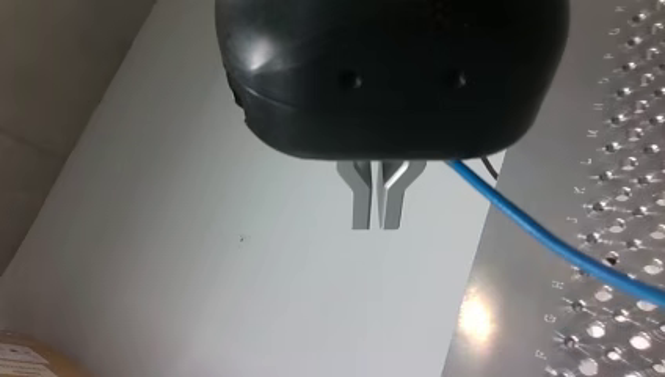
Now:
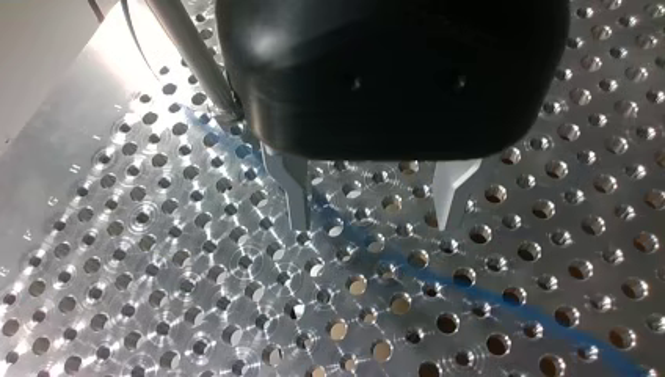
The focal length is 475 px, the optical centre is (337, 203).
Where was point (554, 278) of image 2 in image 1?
out of view
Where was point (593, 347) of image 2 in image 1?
out of view
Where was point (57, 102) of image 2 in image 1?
[500, 223]
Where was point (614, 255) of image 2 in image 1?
out of view
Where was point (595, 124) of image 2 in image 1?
out of view
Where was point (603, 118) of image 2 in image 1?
out of view
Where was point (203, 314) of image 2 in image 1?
out of view
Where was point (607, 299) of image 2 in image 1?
out of view
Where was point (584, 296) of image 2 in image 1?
out of view
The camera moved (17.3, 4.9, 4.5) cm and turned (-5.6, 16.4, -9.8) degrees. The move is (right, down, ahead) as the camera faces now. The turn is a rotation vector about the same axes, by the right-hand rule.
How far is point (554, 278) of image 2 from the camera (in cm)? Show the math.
Match in image 1: out of view, so can't triangulate
Estimated depth ≈ 19.0 cm
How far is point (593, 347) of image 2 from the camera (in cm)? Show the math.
Match in image 1: out of view, so can't triangulate
Estimated depth ≈ 17.8 cm
